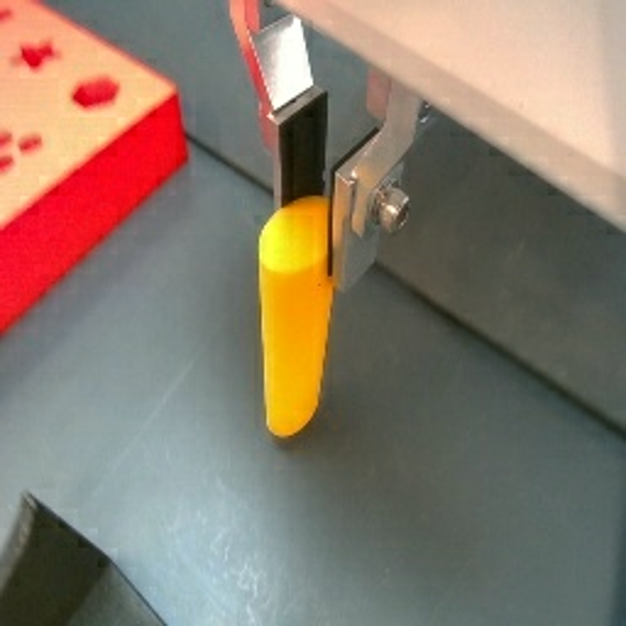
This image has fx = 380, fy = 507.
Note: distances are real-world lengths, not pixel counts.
What distance separates the spot at <228, 221> from the spot at <544, 277>?
Answer: The distance of the spot at <228, 221> from the spot at <544, 277> is about 221 millimetres.
What's the z-distance of the spot at <111, 524> from the camera?
Answer: The spot at <111, 524> appears at a camera distance of 195 millimetres.
Say the depth of the spot at <121, 333>.
Answer: The z-distance from the camera to the spot at <121, 333> is 247 millimetres.
How far off is the spot at <309, 419> from whoever took this picture?
Answer: The range from the camera to the spot at <309, 419> is 212 millimetres.
Distance from the spot at <111, 524> to the spot at <228, 602>?
Answer: The segment joining the spot at <228, 602> and the spot at <111, 524> has a length of 68 millimetres.
Depth of the spot at <228, 221> from the viewer?
Answer: The range from the camera to the spot at <228, 221> is 298 millimetres.
